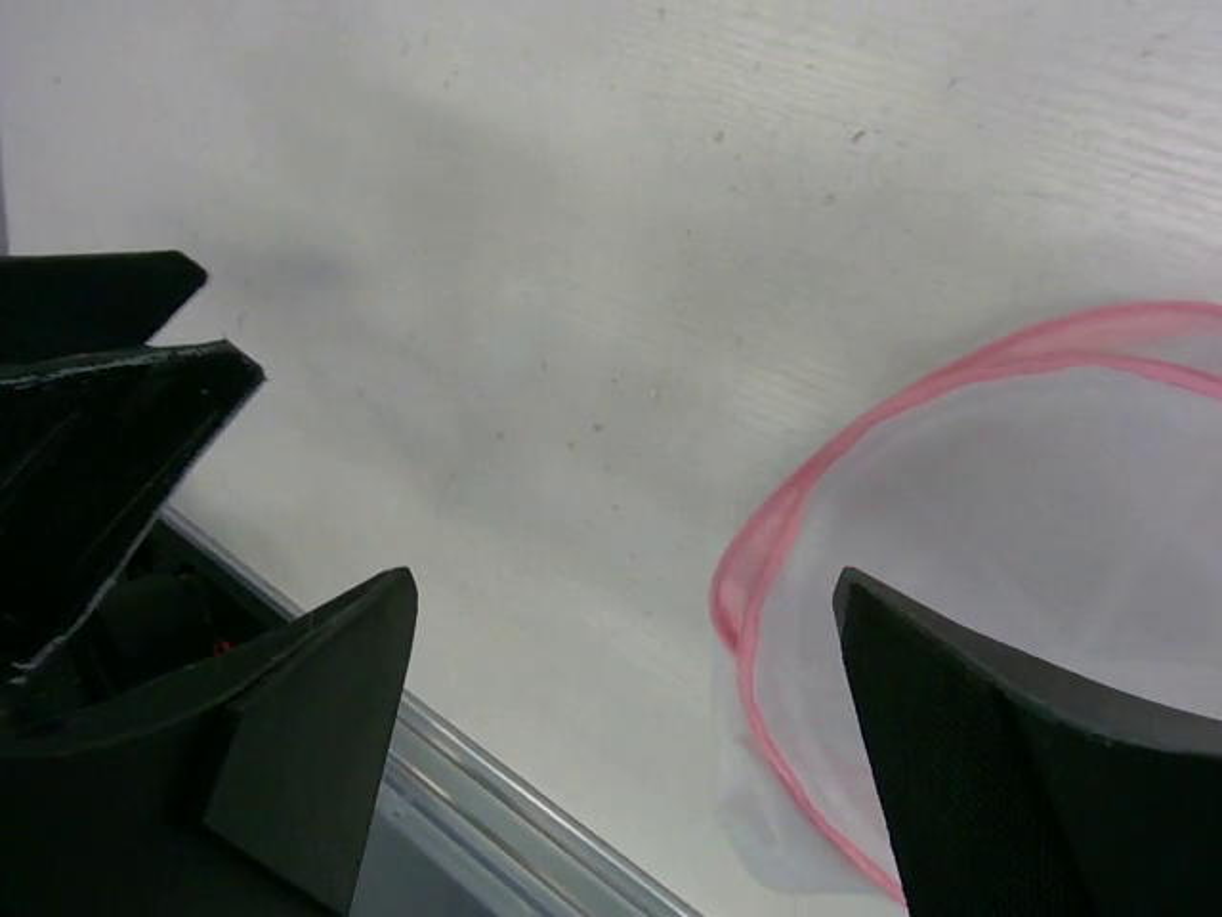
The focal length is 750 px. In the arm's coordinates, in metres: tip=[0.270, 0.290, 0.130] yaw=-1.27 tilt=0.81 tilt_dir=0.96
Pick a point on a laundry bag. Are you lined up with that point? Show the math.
Laundry bag: pixel (993, 554)
Going straight down, the gripper lands at: (815, 446)
Gap right in the picture ~ 0.056 m
Gap up in the picture ~ -0.026 m
Picture right, in the arm's axes = (cos(yaw), sin(yaw)) = (cos(-1.27), sin(-1.27)) = (0.296, -0.955)
Picture up, in the arm's axes = (-sin(yaw), cos(yaw)) = (0.955, 0.296)
Move = gap right * picture right + gap up * picture up = 0.056 * (0.296, -0.955) + (-0.026) * (0.955, 0.296) = (-0.008, -0.061) m
New position = tip + move = (0.270, 0.290) + (-0.008, -0.061) = (0.262, 0.229) m
Distance to move = sqrt((-0.008)**2 + (-0.061)**2) = 0.062 m
Lined up (within 0.02 m)? 0.062 >= 0.02, so no
